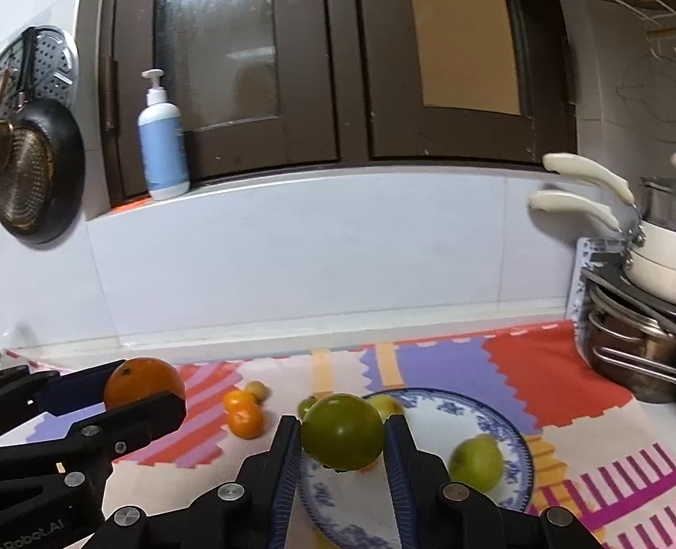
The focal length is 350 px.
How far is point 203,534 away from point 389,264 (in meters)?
0.422

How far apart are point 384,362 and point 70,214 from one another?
49.5 cm

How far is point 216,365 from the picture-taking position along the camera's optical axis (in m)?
0.467

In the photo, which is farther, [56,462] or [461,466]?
[461,466]

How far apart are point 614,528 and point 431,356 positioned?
31.9 cm

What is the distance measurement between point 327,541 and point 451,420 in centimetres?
18.2

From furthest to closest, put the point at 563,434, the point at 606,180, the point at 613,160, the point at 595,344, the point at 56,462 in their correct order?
the point at 613,160 → the point at 595,344 → the point at 606,180 → the point at 563,434 → the point at 56,462

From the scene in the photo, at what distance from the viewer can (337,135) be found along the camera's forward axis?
47.5 centimetres

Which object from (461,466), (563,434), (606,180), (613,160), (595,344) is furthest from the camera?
(613,160)

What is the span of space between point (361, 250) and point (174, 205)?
25.1cm

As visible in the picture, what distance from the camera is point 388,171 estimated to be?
434 mm

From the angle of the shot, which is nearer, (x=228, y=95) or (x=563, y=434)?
(x=563, y=434)

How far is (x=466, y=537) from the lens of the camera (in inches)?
2.09

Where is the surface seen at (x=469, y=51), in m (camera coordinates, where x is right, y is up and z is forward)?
(0.194, 0.348, 0.437)

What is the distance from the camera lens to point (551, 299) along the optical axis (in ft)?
1.590

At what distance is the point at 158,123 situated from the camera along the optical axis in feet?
1.272

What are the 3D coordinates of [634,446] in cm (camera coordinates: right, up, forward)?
(32.5, -16.9, 24.8)

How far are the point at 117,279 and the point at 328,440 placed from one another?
0.471m

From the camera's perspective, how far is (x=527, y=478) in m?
0.238

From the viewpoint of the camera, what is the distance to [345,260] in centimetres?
45.5

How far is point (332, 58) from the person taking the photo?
0.432m

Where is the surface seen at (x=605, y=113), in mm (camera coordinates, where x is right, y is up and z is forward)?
(403, 270, 391)

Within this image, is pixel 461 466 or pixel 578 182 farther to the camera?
pixel 578 182
